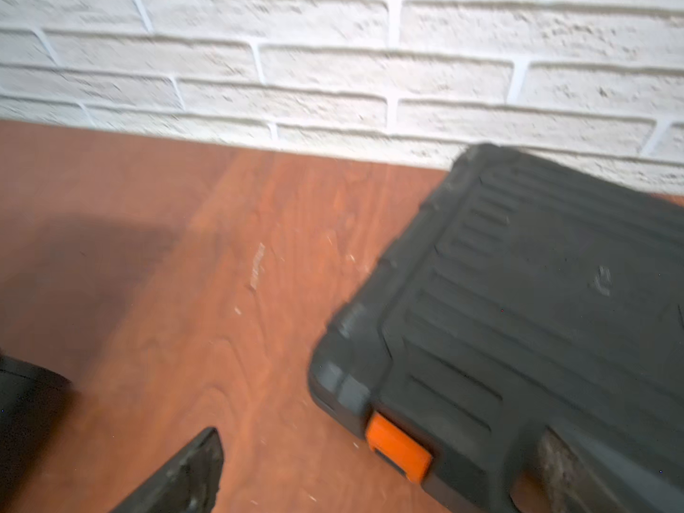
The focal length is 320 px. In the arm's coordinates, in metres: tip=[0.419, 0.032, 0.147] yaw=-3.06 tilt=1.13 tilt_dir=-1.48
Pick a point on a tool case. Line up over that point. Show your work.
Tool case: pixel (566, 305)
Spot straight below the gripper: (384, 493)
Offset right in the image ≈ 0.113 m
Offset up in the image ≈ 0.086 m
Image right, in the arm's axes = (cos(yaw), sin(yaw)) = (cos(-3.06), sin(-3.06)) = (-0.997, -0.082)
Image up, in the arm's axes = (-sin(yaw), cos(yaw)) = (0.082, -0.997)
Move = offset right · image right + offset up · image up = 0.113 · (-0.997, -0.082) + 0.086 · (0.082, -0.997) = (-0.106, -0.095) m
Goal = tip + move = (0.419, 0.032) + (-0.106, -0.095) = (0.313, -0.063) m
Length of the move = √((-0.106)² + (-0.095)²) = 0.142 m
Lined up already (within 0.02 m)? 0.142 ≥ 0.02, so no
